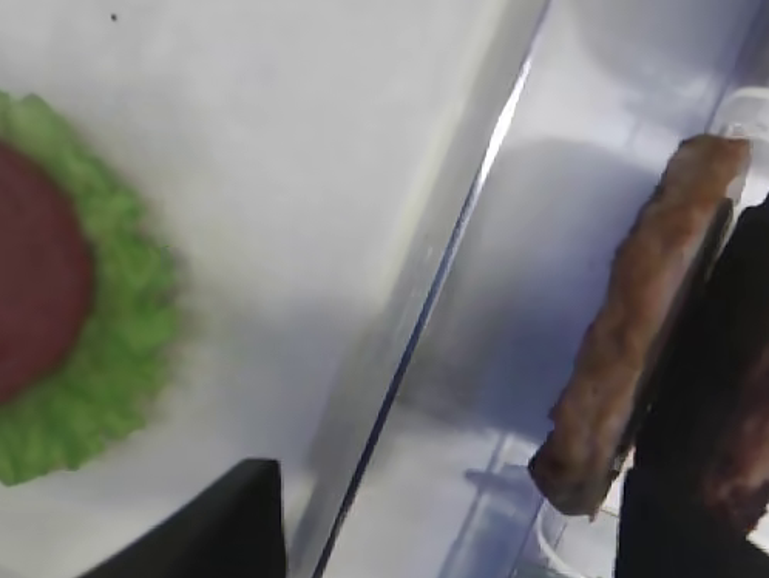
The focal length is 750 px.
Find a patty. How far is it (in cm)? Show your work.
Position in the image: (27, 251)
Edges: (28, 159), (28, 385)
Size in pixels = 385 - 159 = 226 px
True size ~ 6.4 cm
Depth = focal length * true size / size in pixels = 750 * 6.4 / 226 = 21.2 cm
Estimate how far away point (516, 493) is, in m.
0.239
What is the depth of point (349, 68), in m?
0.226
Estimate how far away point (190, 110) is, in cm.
23.3
